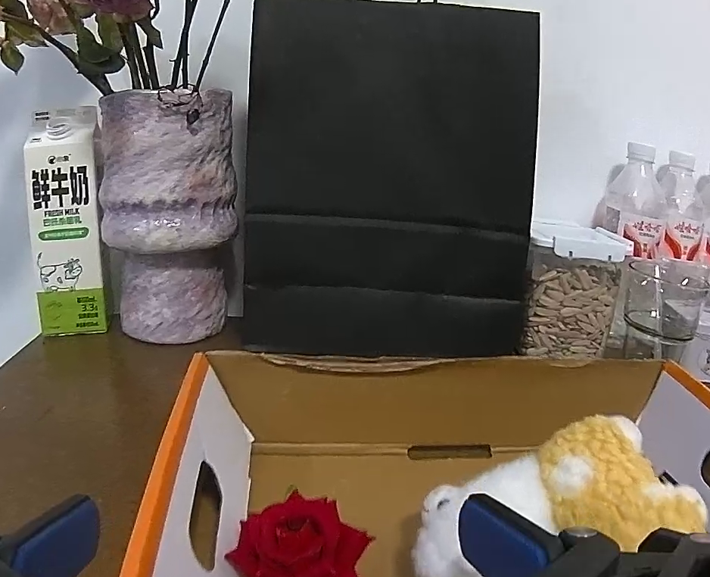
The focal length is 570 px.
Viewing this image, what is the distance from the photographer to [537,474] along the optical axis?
0.755ft

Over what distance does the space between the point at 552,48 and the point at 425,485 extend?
47.6 cm

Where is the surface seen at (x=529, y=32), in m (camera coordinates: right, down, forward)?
(0.155, -0.223, 0.438)

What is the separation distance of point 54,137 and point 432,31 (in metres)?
0.362

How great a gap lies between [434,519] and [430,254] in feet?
0.975

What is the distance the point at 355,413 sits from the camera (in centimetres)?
35.0

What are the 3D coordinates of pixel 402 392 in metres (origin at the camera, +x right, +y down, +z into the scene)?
(0.030, 0.064, 0.350)

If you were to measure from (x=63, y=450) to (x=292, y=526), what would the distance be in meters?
0.201

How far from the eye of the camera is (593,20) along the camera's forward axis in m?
0.542

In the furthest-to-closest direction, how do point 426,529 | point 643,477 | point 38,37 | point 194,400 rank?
point 38,37, point 194,400, point 426,529, point 643,477

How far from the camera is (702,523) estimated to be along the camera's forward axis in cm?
18.0

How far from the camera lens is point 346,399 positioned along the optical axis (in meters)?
0.347

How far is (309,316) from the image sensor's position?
1.663ft

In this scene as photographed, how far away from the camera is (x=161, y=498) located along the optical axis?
19.4cm

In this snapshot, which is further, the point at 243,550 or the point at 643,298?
the point at 643,298

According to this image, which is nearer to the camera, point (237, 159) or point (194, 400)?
point (194, 400)

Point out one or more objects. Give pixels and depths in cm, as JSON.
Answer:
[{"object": "milk carton", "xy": [62, 232], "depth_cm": 49.8}, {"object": "black paper bag", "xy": [391, 172], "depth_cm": 48.2}]

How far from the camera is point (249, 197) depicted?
0.482 m
